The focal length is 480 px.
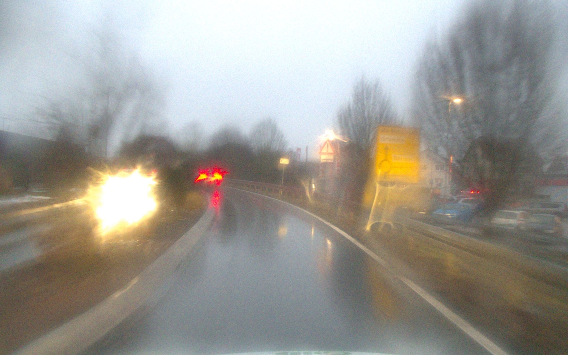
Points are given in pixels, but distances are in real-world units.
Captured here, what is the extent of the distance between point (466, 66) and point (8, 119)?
10.5 metres

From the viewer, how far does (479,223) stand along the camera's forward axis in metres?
13.8

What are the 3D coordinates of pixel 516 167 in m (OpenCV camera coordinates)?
(6.11, -0.18, 12.82)

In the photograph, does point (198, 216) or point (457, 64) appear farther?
point (198, 216)

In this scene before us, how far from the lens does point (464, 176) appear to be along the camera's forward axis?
45.6 feet

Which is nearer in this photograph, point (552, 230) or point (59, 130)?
point (59, 130)

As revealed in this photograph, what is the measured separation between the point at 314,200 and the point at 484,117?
1038 centimetres

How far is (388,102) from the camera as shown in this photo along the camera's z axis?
2551 cm

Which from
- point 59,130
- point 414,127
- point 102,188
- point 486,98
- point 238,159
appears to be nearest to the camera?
point 59,130

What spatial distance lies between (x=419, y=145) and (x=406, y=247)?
562 centimetres

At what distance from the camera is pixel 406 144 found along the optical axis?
15.2 meters

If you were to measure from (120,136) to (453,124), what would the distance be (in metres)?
9.20

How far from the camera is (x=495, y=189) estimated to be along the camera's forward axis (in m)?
13.6

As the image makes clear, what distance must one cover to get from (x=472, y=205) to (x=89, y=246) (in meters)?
10.8

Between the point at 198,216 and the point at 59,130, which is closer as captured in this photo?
the point at 59,130

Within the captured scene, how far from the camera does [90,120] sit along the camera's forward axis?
690 centimetres

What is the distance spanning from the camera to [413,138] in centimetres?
1524

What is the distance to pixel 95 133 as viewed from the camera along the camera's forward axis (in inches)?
276

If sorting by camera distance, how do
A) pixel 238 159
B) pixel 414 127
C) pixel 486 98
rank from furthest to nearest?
1. pixel 238 159
2. pixel 414 127
3. pixel 486 98

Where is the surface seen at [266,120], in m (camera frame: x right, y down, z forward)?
(-2.26, -5.30, 49.45)

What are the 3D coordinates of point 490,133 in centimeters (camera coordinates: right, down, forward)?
(579, -112, 1368)

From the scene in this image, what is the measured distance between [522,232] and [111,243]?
22555mm

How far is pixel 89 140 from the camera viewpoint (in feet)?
23.9
